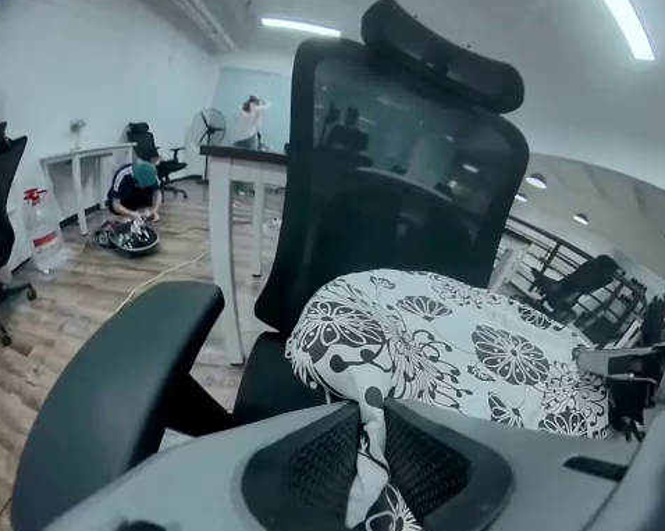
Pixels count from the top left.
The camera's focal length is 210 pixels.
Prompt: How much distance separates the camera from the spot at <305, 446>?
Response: About 57 mm.

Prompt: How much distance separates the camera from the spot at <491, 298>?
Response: About 229 mm.

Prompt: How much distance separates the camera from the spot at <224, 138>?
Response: About 3405 mm.

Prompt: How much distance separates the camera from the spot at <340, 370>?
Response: About 103 mm.

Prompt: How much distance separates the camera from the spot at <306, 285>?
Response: About 349 mm.

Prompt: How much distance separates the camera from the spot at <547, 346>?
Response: About 155 mm.

